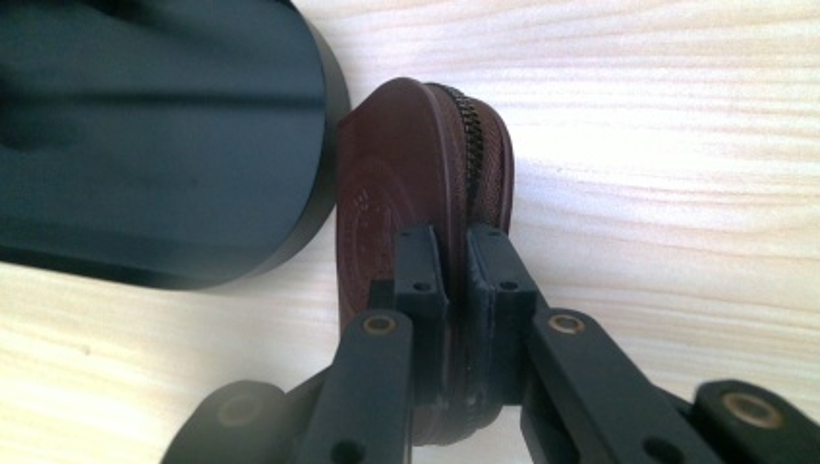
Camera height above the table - 19.1 centimeters
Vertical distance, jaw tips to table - 7.9 centimeters
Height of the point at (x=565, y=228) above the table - 0.0 centimeters
